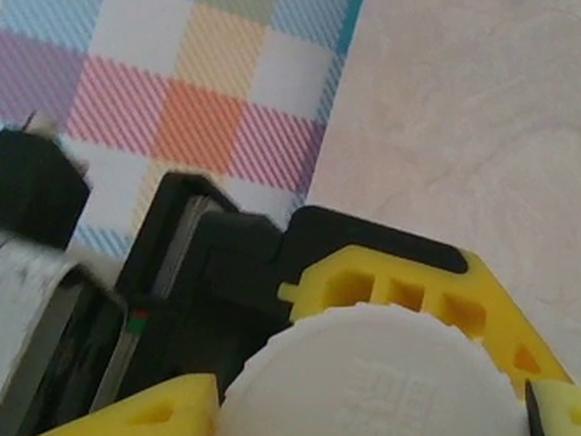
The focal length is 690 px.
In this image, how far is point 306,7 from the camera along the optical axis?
2.547 ft

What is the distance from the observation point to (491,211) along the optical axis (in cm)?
45.7

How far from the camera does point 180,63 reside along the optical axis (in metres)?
0.74

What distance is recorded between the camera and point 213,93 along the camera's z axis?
2.496 feet

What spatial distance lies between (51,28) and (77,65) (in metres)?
0.04

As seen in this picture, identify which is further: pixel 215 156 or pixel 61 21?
pixel 215 156

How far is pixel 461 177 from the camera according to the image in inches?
19.58

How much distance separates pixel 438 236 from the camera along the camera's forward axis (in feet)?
1.67

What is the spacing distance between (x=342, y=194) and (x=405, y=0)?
19.6 centimetres

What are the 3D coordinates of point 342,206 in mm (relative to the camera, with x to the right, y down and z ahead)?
(52, -12, 664)

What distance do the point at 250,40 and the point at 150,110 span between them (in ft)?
0.44

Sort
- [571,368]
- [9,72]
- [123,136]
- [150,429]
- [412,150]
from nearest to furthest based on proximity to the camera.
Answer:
[150,429], [571,368], [412,150], [9,72], [123,136]

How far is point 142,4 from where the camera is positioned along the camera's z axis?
2.351 feet

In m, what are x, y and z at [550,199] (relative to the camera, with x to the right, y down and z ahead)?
(0.159, -0.011, 0.408)

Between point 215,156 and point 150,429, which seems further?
point 215,156

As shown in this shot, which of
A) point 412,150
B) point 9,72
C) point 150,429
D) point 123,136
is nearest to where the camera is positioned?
point 150,429

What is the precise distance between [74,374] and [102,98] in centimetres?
64.6

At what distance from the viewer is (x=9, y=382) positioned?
0.09 metres

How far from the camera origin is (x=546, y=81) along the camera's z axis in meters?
0.43

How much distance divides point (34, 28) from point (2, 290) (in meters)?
0.67

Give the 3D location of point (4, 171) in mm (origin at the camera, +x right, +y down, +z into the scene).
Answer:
(-42, -7, 104)

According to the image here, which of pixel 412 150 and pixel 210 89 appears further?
pixel 210 89

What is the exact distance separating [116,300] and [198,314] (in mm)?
33
